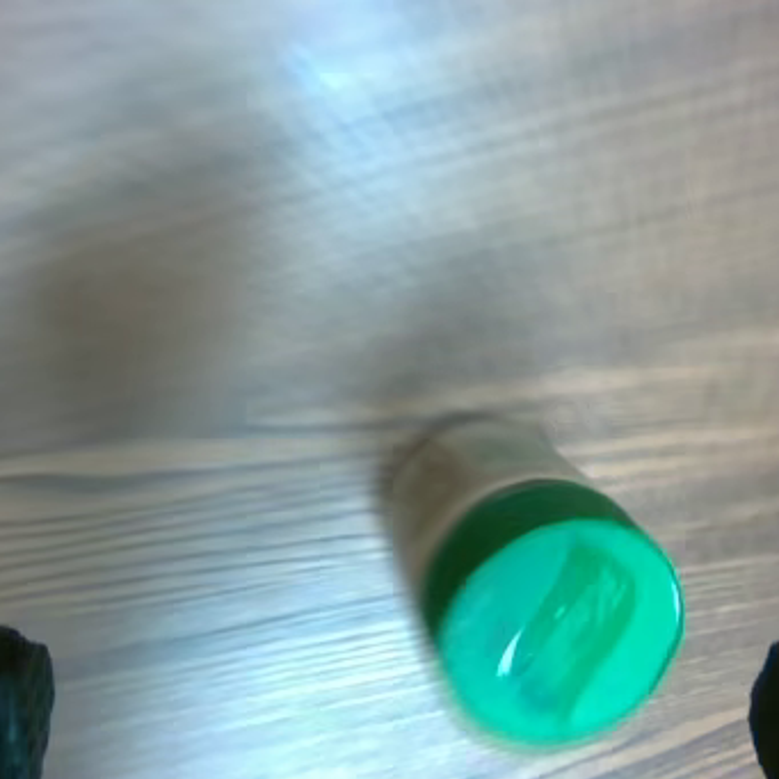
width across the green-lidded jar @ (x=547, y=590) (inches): 2.3
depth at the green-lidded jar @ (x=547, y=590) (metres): 0.184
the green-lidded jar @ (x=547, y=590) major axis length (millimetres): 104
